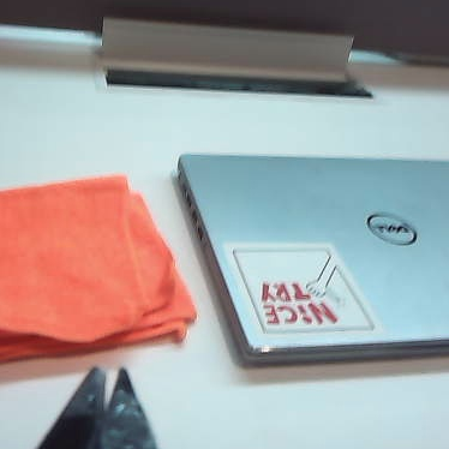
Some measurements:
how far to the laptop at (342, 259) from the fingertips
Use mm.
351 mm
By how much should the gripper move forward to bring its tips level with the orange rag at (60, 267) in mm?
234 mm
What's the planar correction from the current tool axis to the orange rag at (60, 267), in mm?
left 64 mm; down 162 mm
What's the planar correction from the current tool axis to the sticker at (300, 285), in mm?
right 104 mm; down 176 mm
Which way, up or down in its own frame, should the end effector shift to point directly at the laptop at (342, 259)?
down
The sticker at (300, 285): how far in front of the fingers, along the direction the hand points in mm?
233 mm
